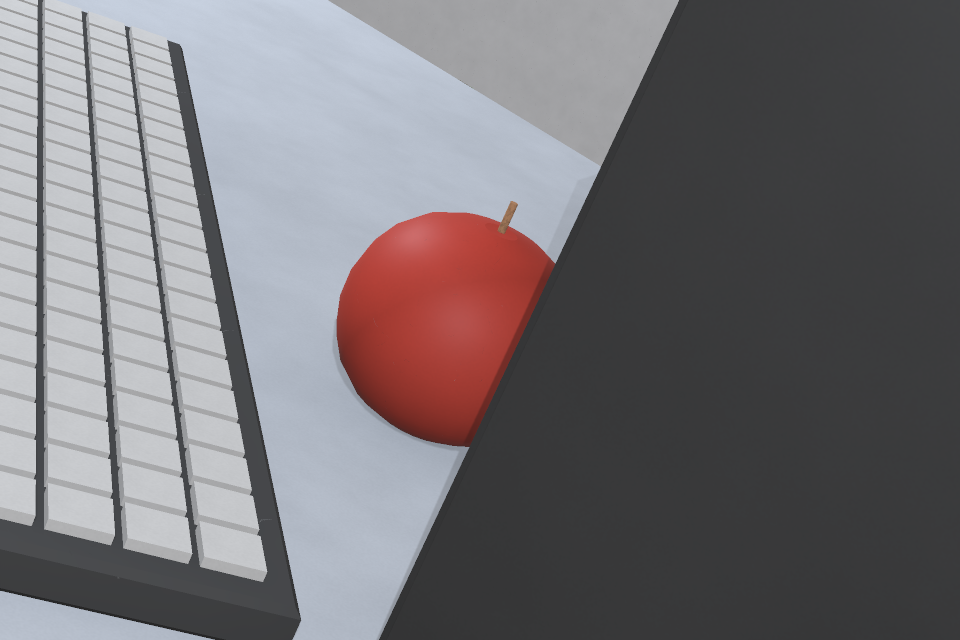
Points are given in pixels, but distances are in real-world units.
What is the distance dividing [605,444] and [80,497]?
0.432ft

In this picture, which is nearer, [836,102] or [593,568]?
[836,102]

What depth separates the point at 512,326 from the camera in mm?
564

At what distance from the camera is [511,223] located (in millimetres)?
842

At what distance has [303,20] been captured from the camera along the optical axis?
101.2 centimetres

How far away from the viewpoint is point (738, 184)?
38.1 cm

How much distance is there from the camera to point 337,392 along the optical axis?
0.61m

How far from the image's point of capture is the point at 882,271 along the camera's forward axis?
373 millimetres

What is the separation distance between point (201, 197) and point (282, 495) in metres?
0.17

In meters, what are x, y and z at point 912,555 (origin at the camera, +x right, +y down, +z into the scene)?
(0.087, 0.047, 0.381)

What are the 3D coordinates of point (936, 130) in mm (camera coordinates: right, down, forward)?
(88, -36, 364)

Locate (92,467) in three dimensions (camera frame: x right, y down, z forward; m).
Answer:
(-0.095, 0.036, 0.465)

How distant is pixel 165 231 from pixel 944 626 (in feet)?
1.06

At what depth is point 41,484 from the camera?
454 millimetres

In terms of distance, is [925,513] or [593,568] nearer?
[925,513]

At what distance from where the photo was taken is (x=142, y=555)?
0.45 m

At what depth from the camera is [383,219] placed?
776 mm

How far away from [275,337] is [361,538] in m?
0.12

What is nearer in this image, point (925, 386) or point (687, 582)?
point (925, 386)

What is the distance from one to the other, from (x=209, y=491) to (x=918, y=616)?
7.28 inches

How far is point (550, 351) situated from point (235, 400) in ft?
0.52
